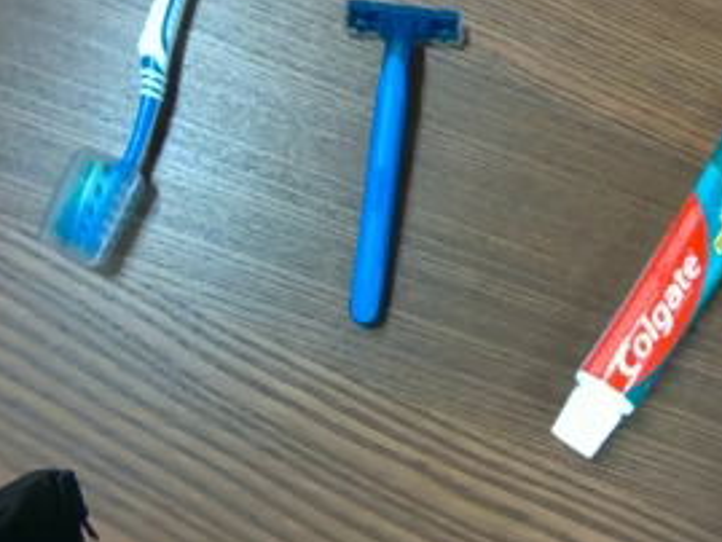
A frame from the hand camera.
> how far is the surface at (406, 63) from the surface at (484, 14) in real life
In cm, please.
Roughly 4.0 cm
> So how far away from us is the surface at (484, 14) in this picture? In cm, please.
Roughly 31.4 cm
> Report the depth value at the surface at (60, 4). In cm, please.
Roughly 32.8 cm
> Guess how far the surface at (503, 151) is from the lens. In cm, please.
Roughly 30.8 cm
> For this image, is the surface at (696, 81) less than 22 cm away from the camera?
No
> The surface at (471, 22) — depth? In cm, please.
Roughly 31.4 cm
